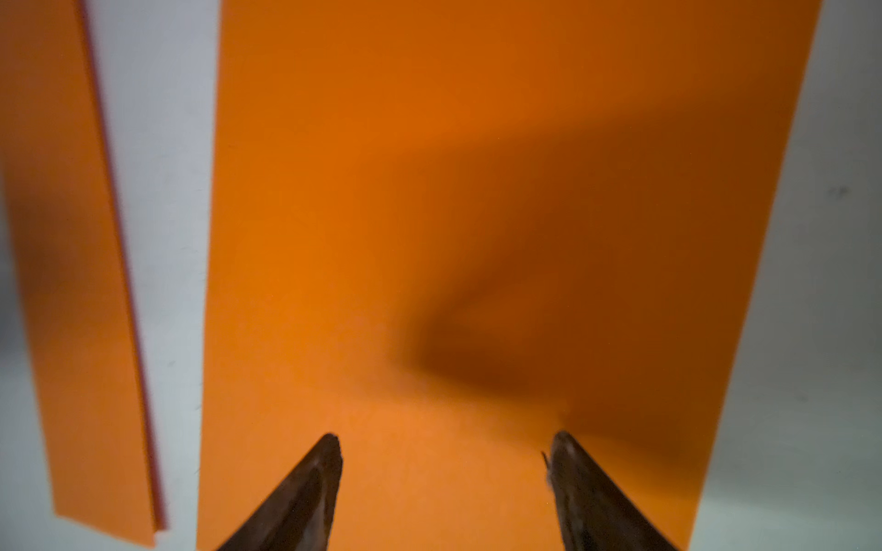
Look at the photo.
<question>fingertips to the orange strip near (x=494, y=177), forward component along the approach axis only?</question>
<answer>48 millimetres</answer>
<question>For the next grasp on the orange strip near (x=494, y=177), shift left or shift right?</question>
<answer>Right</answer>
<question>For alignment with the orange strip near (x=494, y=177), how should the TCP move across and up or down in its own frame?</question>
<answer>Right 17 millimetres; up 67 millimetres</answer>
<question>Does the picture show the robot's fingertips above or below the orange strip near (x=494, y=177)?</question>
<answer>Below</answer>
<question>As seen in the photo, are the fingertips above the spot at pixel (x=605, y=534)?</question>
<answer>Yes</answer>
